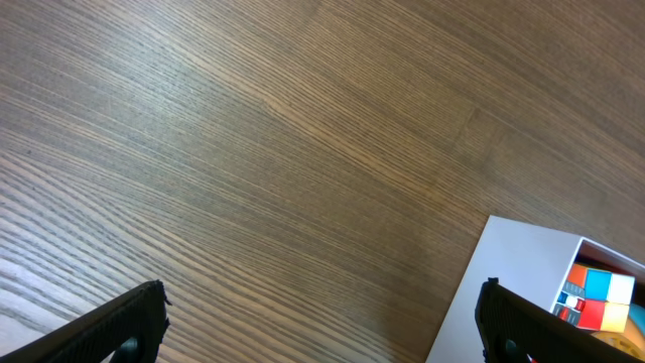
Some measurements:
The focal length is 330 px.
Q: how far ahead along the gripper direction is the box at (525, 253)
Use mm. Roughly is fine.
A: approx. 126 mm
Q: Where's the box at (525, 253) relative to the claw, left or right?
A: right
